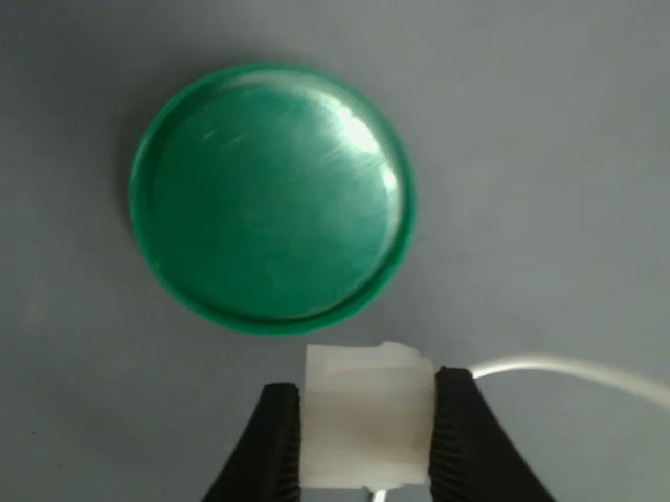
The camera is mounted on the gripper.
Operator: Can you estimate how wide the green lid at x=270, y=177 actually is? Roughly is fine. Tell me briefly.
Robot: 8 cm wide.
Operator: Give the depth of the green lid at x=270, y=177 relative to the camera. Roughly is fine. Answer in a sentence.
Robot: It's roughly 19 cm from the lens.
